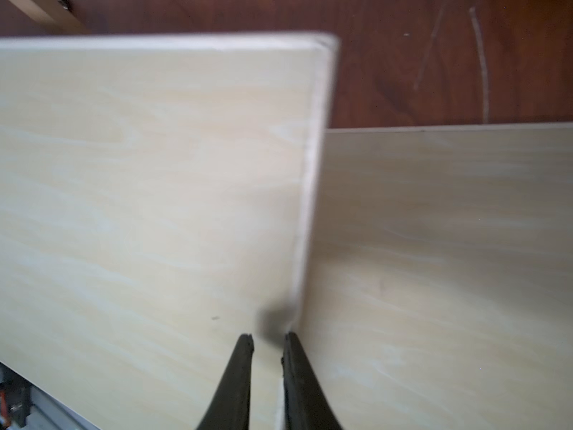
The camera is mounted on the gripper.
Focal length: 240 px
The camera sees the spot at (85,339) at a depth of 5.4 in.
The spot at (448,72) and the spot at (85,339) are 10.1 in apart.
By my estimate, the spot at (448,72) is 5.6 in from the camera.
In the real scene, the spot at (456,44) and the spot at (28,224) are separated by 10.2 in, point to point.
In camera coordinates, the spot at (409,384) has a depth of 6.1 in.
From the viewpoint of this photo, the spot at (124,282) is 4.6 in away.
The distance from the camera to the spot at (486,132) is 5.4 in.
